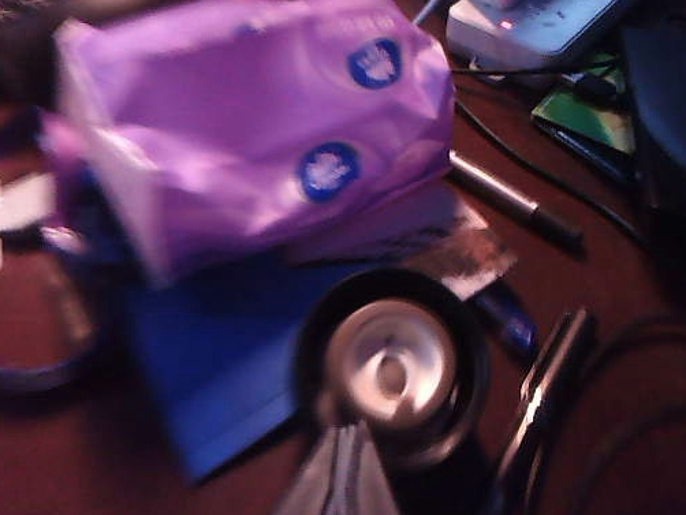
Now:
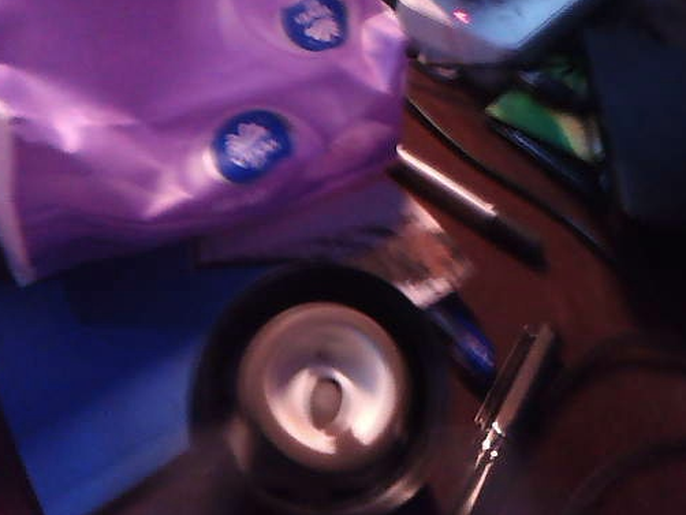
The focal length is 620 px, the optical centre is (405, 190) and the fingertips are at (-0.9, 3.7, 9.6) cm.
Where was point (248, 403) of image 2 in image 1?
[332, 380]
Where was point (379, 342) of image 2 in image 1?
[433, 330]
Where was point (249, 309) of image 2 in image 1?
[331, 307]
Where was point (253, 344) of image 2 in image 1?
[336, 335]
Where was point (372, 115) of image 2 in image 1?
[425, 135]
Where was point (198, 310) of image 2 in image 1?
[292, 302]
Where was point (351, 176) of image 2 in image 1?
[410, 186]
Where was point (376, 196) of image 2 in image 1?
[433, 198]
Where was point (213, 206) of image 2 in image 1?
[299, 222]
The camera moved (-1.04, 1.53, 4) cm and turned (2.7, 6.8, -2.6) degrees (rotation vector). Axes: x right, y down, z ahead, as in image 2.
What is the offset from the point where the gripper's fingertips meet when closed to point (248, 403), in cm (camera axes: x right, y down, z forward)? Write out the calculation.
Match in image 1: (332, 380)
Lens distortion: small
Without the rotation = (332, 380) rotated by (-2.7, -6.8, 2.6) degrees = (245, 412)
Parallax in y = 412 - 403 = 9 px, too small to triangulate
Estimated depth ~ 14.3 cm
Right of the camera = (x - centre x) * depth / focal length = (248 - 405) * 14.3 / 620 = -3.6 cm
Down from the camera = (y - centre y) * depth / focal length = (403 - 190) * 14.3 / 620 = 4.9 cm
From the fingertips = (right, down, depth) - fingertips = (-3.6, 4.9, 14.3) - (-0.9, 3.7, 9.6) = (-2.7, 1.2, 4.7) cm
Would closing now pinch that exact spot? no
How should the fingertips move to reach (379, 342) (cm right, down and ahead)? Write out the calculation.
Match in image 1: (433, 330)
Lens distortion: small
Without the rotation = (433, 330) rotated by (-2.7, -6.8, 2.6) degrees = (352, 361)
Parallax in x = 352 - 379 = -27 px
Pixels from centre = 352 - 405 = -53 px
Depth = (focal length * move right - pixels from centre * move ahead) / parallax = (620 * (-1.04) - (-53) * 4) / (-27) = (-644.8 - (-212)) / (-27) = -432.8 / (-27) = 16.0 cm
Right of the camera = (x - centre x) * depth / focal length = (379 - 405) * 16.0 / 620 = -0.7 cm
Down from the camera = (y - centre y) * depth / focal length = (342 - 190) * 16.0 / 620 = 3.9 cm
From the fingertips = (right, down, depth) - fingertips = (-0.7, 3.9, 16.0) - (-0.9, 3.7, 9.6) = (0.2, 0.2, 6.4) cm
Would closing now pinch that exact spot? no
